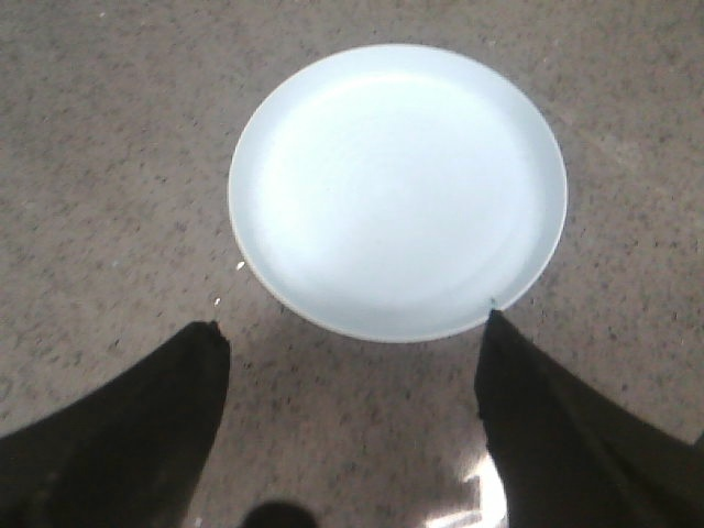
Of the surface at (x=260, y=239) and the surface at (x=194, y=68), the one farther from the camera is the surface at (x=194, y=68).
Measured from the camera, the surface at (x=535, y=254) is 28.2 cm away.
The surface at (x=333, y=185) is at a depth of 31.2 cm.
The additional distance from the camera to the surface at (x=245, y=91), beyond the surface at (x=403, y=414), is 7.4 cm.
The segment joining the surface at (x=535, y=254) and the surface at (x=260, y=239) has a length of 14.6 cm.
Looking through the camera, the surface at (x=199, y=393) is about 10.0 cm away.
distance from the surface at (x=194, y=68) to the surface at (x=245, y=91) is roughly 4.0 cm
Taking depth into account, the surface at (x=333, y=185) and the surface at (x=403, y=414) are 13.1 cm apart.
